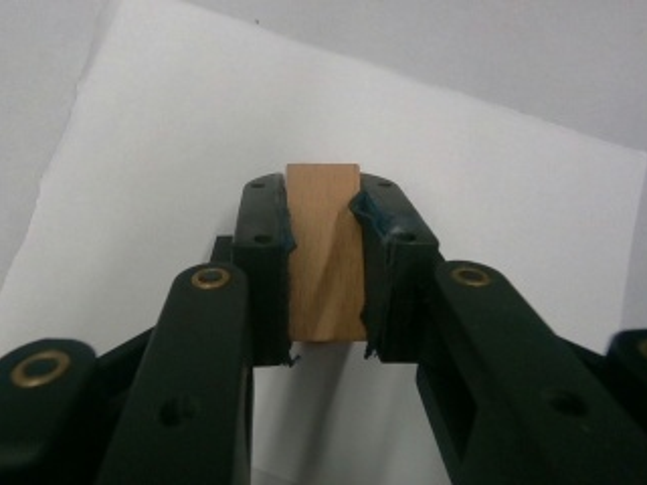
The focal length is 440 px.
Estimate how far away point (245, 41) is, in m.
0.122
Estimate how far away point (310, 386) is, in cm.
10.2
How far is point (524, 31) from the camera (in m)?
0.125
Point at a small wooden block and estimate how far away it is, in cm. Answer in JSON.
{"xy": [326, 253], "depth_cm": 9.6}
